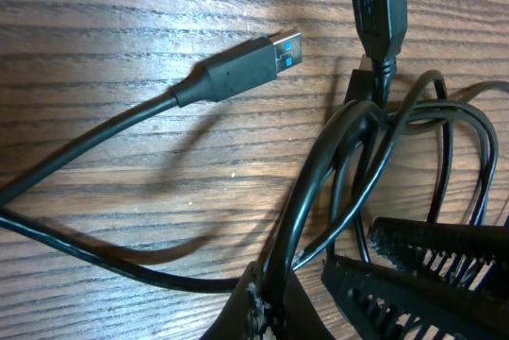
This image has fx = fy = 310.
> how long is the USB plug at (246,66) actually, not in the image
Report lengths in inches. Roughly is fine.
2 inches
